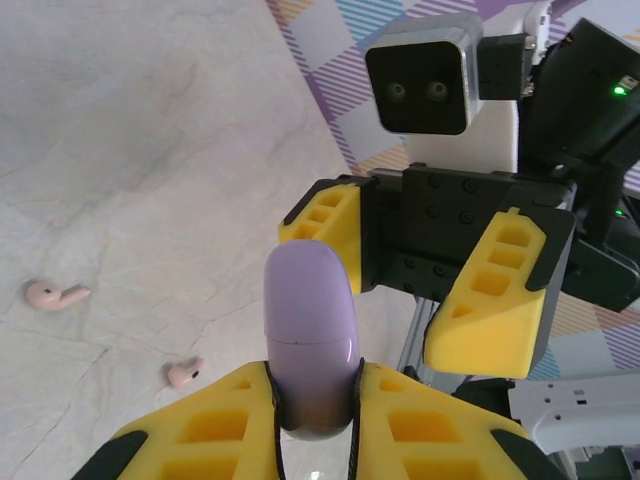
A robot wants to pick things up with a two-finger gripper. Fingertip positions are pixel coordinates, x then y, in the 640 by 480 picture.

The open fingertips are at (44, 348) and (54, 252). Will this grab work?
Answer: Yes

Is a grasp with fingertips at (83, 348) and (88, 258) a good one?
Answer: No

